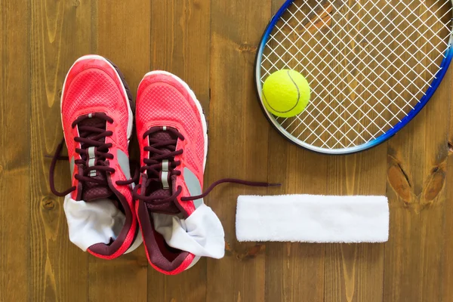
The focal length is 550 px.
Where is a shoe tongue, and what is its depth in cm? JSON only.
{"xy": [90, 186], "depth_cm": 72.8}
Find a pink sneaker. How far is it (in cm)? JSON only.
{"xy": [98, 158], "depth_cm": 74.0}
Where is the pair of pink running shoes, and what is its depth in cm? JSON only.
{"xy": [157, 176], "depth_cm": 73.9}
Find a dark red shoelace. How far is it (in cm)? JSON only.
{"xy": [169, 154], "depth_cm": 73.9}
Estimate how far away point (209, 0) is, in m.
0.772
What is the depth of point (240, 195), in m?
0.786
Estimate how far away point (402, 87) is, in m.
0.770
